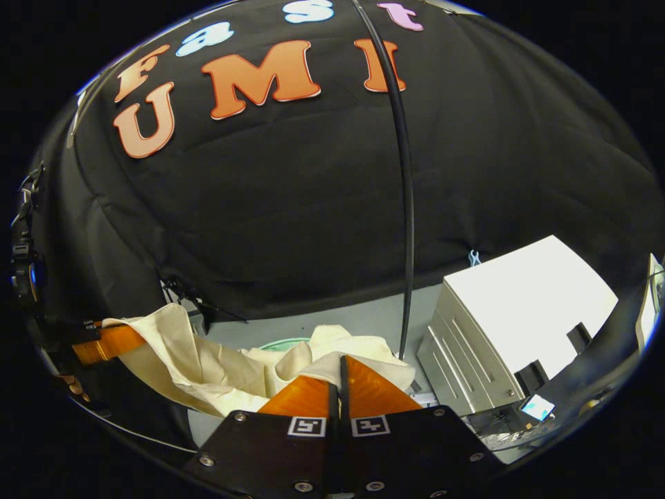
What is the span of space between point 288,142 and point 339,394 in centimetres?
76.5

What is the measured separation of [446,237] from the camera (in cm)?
101.7

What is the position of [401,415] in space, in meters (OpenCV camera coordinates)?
(0.027, 0.074, 0.060)

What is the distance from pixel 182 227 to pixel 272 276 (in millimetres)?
498

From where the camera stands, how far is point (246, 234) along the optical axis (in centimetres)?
85.5

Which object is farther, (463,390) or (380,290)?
(380,290)

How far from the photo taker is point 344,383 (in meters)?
0.099

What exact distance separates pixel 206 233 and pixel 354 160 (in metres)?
0.675

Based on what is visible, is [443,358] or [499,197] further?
[499,197]

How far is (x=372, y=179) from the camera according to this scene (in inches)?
31.18

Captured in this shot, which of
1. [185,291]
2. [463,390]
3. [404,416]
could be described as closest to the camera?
[404,416]

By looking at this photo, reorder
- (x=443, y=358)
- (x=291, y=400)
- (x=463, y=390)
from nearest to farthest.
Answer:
(x=291, y=400), (x=463, y=390), (x=443, y=358)

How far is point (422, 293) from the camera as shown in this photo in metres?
1.200

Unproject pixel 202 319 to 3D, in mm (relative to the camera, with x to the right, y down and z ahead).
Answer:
(-852, 511, 1199)

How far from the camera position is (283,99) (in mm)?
545

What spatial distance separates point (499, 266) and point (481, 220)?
602 millimetres

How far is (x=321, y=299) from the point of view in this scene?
1172mm

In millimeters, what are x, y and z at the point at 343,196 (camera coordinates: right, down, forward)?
(41, -230, 821)

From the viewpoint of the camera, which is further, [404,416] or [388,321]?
[388,321]

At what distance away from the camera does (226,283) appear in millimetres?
1010

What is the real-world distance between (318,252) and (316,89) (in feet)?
2.453

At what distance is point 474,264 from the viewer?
1.123 metres

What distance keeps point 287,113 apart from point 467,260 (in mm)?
1251
